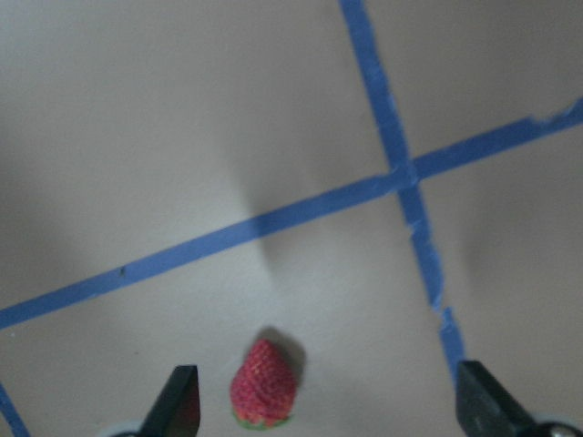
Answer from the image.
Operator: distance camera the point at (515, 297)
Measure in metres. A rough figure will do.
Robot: I'd estimate 0.20 metres.
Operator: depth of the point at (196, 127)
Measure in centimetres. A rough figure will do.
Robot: It's 20 centimetres away.
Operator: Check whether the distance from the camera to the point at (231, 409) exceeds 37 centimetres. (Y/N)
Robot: N.
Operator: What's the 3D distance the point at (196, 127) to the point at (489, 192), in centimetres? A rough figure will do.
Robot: Straight line: 14 centimetres.
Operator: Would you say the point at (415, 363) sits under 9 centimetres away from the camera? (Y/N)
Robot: N.
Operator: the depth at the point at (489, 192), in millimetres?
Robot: That's 192 millimetres.
